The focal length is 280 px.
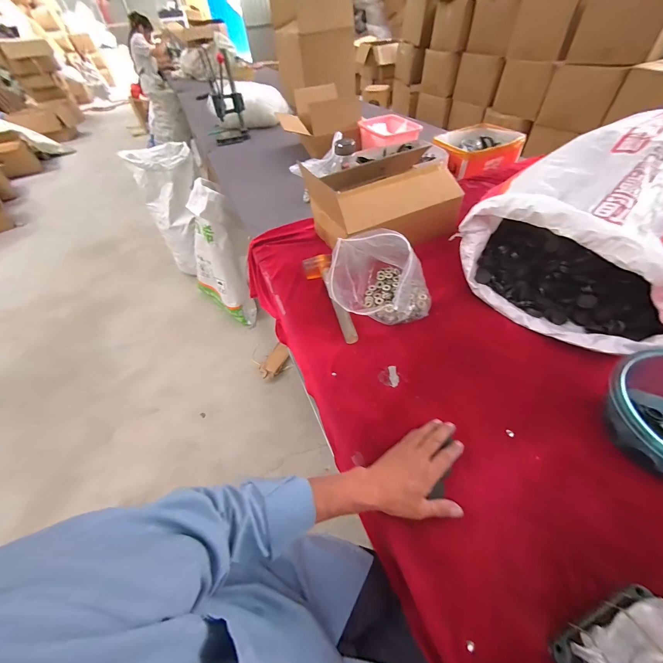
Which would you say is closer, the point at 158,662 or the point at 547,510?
the point at 158,662

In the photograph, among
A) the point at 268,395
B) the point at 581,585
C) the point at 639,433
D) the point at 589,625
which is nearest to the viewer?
the point at 589,625

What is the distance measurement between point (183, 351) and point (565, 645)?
1606mm

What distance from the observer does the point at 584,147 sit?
0.638 m

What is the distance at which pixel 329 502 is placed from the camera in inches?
15.17

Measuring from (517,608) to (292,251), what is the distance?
862 millimetres

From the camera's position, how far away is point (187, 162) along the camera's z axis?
162.0 centimetres

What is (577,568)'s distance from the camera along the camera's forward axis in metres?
0.370

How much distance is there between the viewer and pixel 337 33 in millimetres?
1774

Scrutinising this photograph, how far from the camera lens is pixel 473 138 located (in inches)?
47.87

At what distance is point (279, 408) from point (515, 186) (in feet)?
3.882

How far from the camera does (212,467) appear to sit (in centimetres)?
118.7

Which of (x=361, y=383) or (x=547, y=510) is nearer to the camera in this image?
(x=547, y=510)

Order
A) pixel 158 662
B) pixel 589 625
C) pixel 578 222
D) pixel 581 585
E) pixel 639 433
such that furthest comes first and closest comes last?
1. pixel 578 222
2. pixel 639 433
3. pixel 581 585
4. pixel 589 625
5. pixel 158 662

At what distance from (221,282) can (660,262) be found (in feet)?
5.094

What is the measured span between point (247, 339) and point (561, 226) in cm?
141.4

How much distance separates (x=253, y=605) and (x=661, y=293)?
0.832 meters

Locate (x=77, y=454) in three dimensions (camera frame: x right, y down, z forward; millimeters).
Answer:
(-1037, 502, 1164)

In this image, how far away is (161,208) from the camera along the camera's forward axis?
1680 millimetres

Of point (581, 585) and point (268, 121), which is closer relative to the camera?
point (581, 585)

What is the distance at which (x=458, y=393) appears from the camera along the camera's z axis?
1.714 feet

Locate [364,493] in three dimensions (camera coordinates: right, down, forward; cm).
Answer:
(4.5, 22.2, 39.1)

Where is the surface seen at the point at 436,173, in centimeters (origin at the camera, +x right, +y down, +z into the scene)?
(29.0, -43.8, 78.8)
